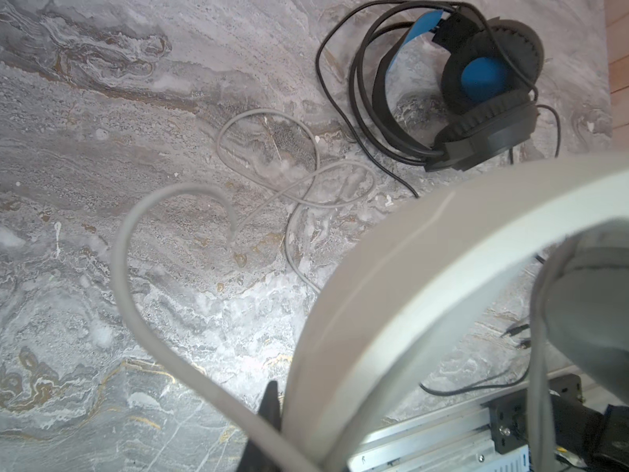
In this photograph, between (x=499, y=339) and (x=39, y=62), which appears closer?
(x=39, y=62)

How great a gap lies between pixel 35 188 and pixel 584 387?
78.9 cm

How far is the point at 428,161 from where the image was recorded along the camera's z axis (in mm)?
331

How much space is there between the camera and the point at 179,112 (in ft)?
0.84

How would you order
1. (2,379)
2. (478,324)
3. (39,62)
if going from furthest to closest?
(478,324)
(39,62)
(2,379)

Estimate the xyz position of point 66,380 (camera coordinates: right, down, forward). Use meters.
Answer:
(-0.218, 0.118, 0.209)

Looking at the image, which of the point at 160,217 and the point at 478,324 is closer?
the point at 160,217

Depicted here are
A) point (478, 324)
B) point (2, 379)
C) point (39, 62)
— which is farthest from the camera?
point (478, 324)

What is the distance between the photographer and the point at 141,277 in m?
0.24

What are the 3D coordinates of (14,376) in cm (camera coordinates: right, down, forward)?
(-25.2, 11.0, 19.5)

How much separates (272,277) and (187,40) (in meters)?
0.25

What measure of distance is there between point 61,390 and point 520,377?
0.58 meters

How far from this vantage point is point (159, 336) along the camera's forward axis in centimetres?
24.0

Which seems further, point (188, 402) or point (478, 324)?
point (478, 324)

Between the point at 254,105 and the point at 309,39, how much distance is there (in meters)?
0.11

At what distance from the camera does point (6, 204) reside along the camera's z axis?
20.0 cm

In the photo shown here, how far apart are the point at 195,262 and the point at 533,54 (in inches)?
16.32

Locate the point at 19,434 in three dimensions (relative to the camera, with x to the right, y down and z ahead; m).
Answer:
(-0.248, 0.155, 0.194)

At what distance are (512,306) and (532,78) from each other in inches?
11.53

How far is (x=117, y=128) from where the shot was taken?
0.772ft

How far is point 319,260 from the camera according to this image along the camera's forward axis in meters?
0.31

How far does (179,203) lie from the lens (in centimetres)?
25.3

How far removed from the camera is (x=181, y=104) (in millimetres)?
258
